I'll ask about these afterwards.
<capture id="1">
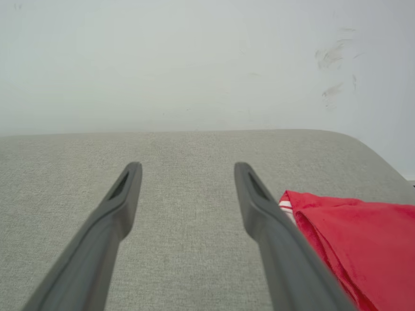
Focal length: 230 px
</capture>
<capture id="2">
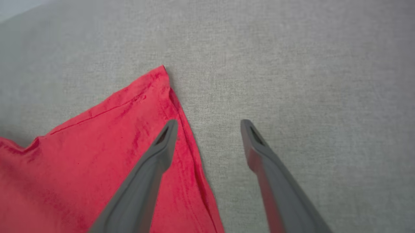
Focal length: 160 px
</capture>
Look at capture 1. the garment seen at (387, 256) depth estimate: 0.22m
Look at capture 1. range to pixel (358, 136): 0.70m
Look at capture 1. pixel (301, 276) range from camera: 0.06m
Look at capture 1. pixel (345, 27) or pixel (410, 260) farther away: Pixel (345, 27)
